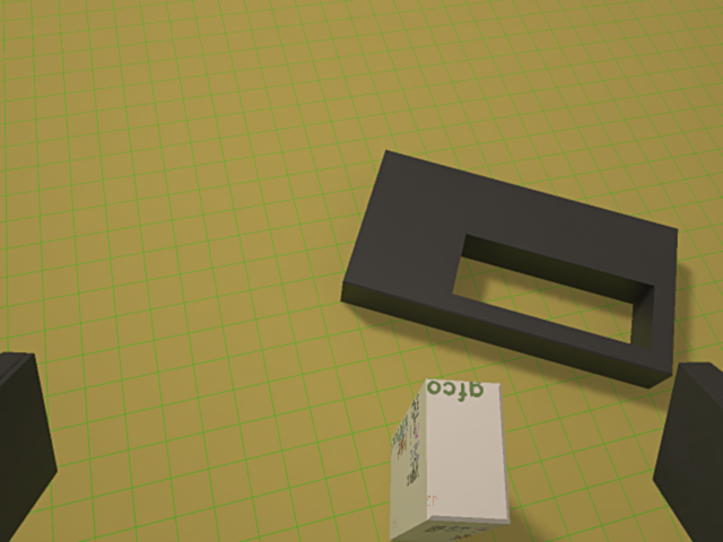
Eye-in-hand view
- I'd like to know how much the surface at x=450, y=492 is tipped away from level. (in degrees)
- approximately 0°
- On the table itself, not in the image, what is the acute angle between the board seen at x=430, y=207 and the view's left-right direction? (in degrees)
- approximately 15°
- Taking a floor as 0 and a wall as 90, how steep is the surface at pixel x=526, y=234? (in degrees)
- approximately 0°
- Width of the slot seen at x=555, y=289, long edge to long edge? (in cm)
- approximately 2 centimetres
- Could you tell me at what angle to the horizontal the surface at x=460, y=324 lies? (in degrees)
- approximately 90°
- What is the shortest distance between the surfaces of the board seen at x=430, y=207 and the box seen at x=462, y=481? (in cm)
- approximately 4 centimetres
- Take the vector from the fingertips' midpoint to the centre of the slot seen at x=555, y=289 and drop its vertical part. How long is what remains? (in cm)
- approximately 9 centimetres
